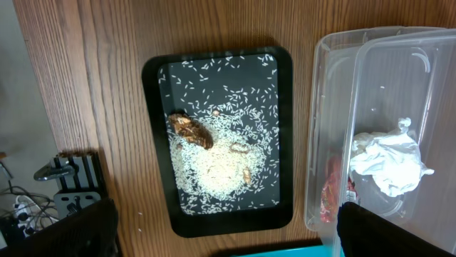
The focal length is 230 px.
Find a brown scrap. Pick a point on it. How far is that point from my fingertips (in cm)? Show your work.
Where the fingertips would meet: pixel (226, 211), depth ~ 9.5 cm
Brown scrap: pixel (189, 128), depth ~ 32.6 cm
Ahead = object depth - fingertip depth = 32.6 - 9.5 = 23.1 cm
Right of the fingertips ~ -5.5 cm
Down from the fingertips ~ -3.4 cm
Distance = sqrt(ahead**2 + right**2 + down**2) = sqrt(23.1**2 + (-5.5)**2 + (-3.4)**2) = 24.0 cm
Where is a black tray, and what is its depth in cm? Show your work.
Position in the image: (243, 220)
Edges: (215, 52), (231, 232)
Apparent size = sqrt((231 - 215)**2 + (232 - 52)**2) = 181 px
Actual size ~ 28.4 cm
Depth = focal length * actual size / apparent size = 230 * 28.4 / 181 = 36.1 cm
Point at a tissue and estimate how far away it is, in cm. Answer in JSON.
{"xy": [385, 153], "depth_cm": 30.9}
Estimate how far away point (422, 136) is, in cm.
35.9
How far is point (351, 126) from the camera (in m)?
0.244
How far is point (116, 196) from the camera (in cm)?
37.3
